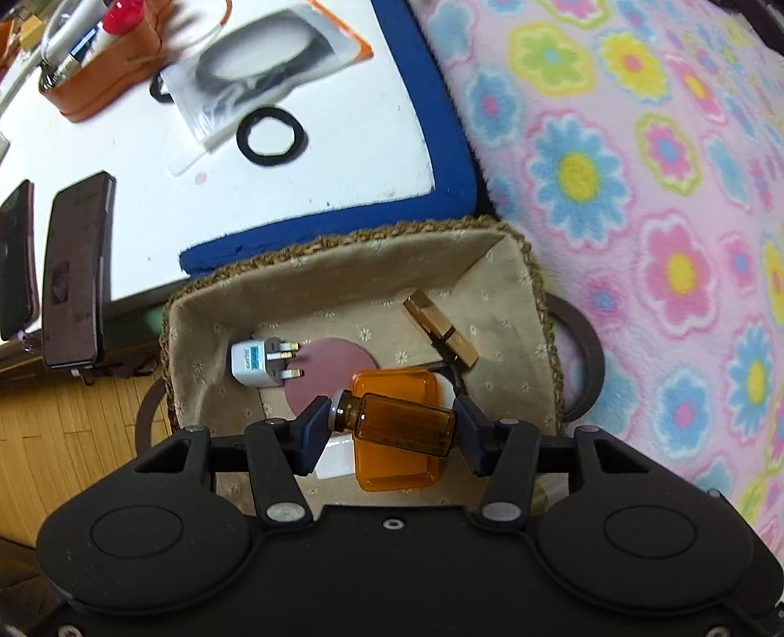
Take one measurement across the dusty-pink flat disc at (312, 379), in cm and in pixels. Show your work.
Physical span ≈ 7.1 cm
Opposite edges: (287, 400), (356, 344)
Apparent span = √((356 − 287)² + (400 − 344)²) = 89 px
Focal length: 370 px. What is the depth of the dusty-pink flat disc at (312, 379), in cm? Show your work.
Distance = focal length × physical span ÷ apparent span = 370 × 7.1 ÷ 89 = 29.5 cm
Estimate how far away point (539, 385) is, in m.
0.22
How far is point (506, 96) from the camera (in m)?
0.21
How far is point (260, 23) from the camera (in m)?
0.23
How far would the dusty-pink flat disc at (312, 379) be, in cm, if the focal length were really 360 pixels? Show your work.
Distance = focal length × physical span ÷ apparent span = 360 × 7.1 ÷ 89 = 28.7 cm
